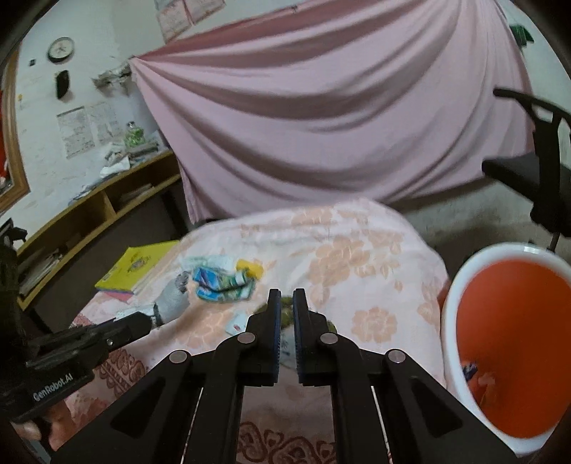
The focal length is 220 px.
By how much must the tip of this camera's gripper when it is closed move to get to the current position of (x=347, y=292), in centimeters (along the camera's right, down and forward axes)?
(5.4, 1.0, 5.0)

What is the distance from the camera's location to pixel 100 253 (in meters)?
0.844

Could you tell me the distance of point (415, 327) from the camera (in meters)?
0.137

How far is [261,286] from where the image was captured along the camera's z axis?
0.747 feet

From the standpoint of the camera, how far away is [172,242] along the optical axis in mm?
390

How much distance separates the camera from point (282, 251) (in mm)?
255

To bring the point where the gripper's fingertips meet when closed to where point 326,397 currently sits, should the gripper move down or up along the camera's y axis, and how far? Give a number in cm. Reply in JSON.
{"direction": "down", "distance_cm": 6.2}

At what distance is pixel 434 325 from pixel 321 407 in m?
0.118

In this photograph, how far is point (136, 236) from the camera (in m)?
1.069

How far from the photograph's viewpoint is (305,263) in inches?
9.09

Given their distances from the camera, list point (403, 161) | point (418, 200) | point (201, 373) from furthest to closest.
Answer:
point (418, 200) > point (403, 161) > point (201, 373)

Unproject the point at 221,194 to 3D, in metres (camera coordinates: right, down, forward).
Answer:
(-0.298, -0.210, 1.020)

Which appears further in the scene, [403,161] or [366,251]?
[403,161]

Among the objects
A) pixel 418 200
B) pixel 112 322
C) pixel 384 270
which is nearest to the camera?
pixel 112 322

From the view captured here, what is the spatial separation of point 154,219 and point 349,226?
131.3cm

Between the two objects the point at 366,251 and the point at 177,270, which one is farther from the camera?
the point at 177,270

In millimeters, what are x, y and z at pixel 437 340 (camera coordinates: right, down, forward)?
(127, 84, 133)

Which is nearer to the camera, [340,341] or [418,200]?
[340,341]

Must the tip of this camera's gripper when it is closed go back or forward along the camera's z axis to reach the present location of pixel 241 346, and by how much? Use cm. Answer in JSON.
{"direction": "back", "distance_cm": 5.5}

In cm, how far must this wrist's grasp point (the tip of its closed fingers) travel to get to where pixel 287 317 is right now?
4.8

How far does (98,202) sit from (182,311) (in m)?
0.822

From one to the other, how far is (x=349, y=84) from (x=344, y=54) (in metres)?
0.144

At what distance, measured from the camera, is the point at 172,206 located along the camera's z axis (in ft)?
4.251

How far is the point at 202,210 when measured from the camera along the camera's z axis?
1.111m

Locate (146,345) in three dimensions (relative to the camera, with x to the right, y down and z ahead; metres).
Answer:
(-0.144, 0.113, 0.178)

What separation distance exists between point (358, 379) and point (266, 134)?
93.2 centimetres

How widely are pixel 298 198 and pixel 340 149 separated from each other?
289 mm
